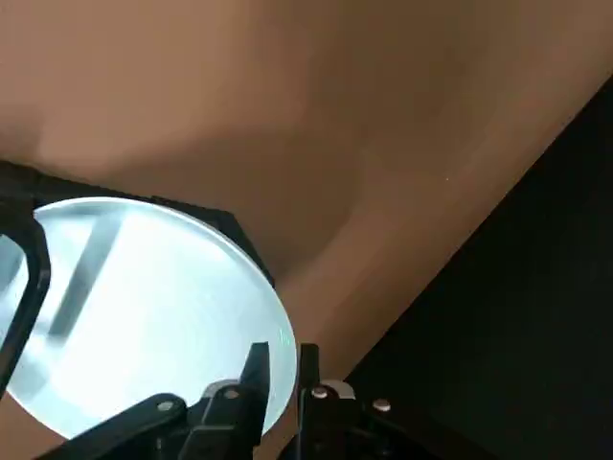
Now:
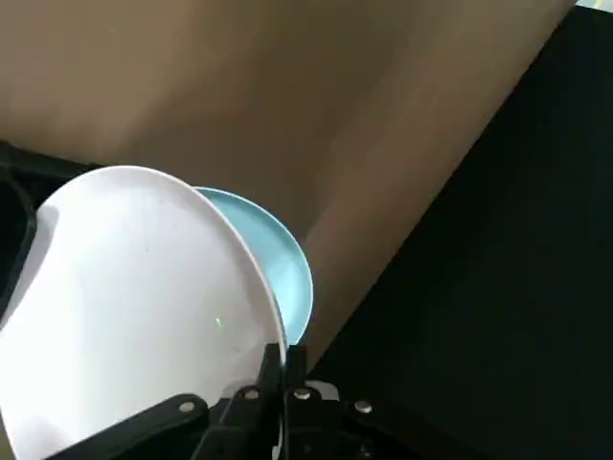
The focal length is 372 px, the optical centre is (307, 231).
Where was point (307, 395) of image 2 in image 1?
on the gripper
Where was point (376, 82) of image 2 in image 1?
[419, 63]
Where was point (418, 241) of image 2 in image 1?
[462, 266]
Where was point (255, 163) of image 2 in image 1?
[242, 165]
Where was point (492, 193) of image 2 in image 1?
[565, 216]
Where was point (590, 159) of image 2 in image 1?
out of view
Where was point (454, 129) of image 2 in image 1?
[520, 133]
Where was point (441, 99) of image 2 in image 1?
[507, 91]
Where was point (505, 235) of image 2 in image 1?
[578, 271]
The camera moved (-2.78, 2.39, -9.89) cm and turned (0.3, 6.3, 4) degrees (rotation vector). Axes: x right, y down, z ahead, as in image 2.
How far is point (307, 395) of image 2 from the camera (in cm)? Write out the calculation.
Same point in image 1: it moves with the camera, so can't triangulate
Estimated depth ≈ 10.6 cm
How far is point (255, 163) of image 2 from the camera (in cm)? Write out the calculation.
Same point in image 1: (242, 165)
Lens distortion: small
With the camera's turn undone = (242, 165) rotated by (-0.3, -6.3, -4) degrees = (194, 172)
Shift in x = 194 - 255 = -61 px
Pixels from centre = 194 - 307 = -113 px
Depth = (focal length × move right - pixels from centre × move ahead) / shift = (372 × (-2.78) - (-113) × (-9.89)) / (-61) = (-1034.16 - 1117.57) / (-61) = -2151.73 / (-61) = 35.3 cm
